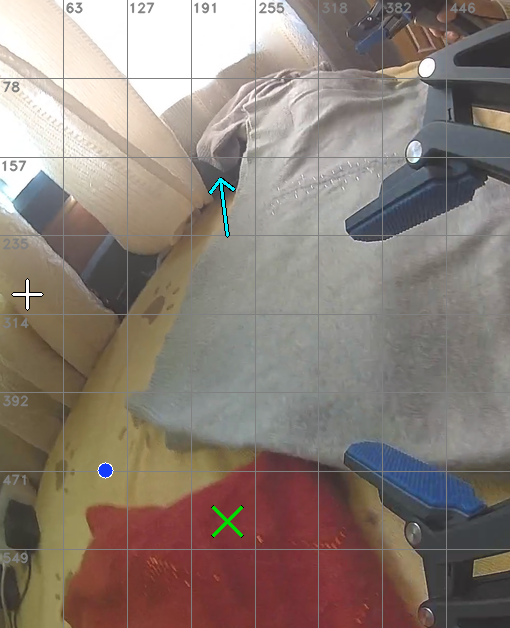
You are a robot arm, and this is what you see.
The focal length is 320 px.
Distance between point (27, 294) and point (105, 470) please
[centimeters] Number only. 19.9
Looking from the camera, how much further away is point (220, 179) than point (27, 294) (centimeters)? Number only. 13.7
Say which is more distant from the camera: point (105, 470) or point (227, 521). point (105, 470)
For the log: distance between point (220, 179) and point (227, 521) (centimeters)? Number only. 40.8
